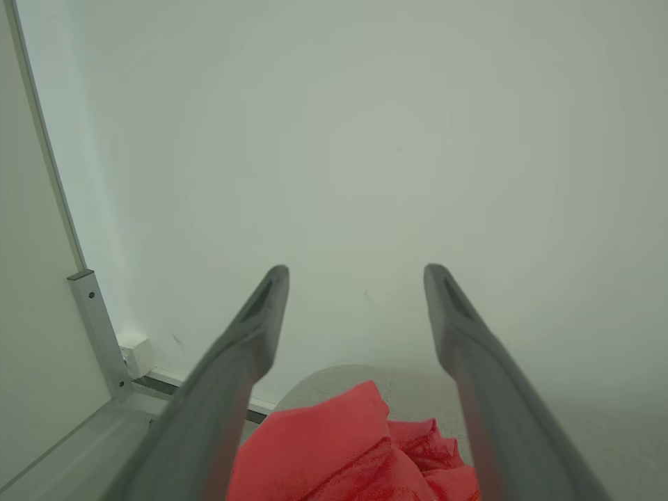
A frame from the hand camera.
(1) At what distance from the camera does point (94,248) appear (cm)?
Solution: about 69.1 cm
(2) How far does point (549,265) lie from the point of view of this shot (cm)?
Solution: about 42.7 cm
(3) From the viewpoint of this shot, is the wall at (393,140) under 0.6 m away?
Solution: yes
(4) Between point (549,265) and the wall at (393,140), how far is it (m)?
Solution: about 0.272 m
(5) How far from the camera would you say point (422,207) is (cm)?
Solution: about 47.6 cm
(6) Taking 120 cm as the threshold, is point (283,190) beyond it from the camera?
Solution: no
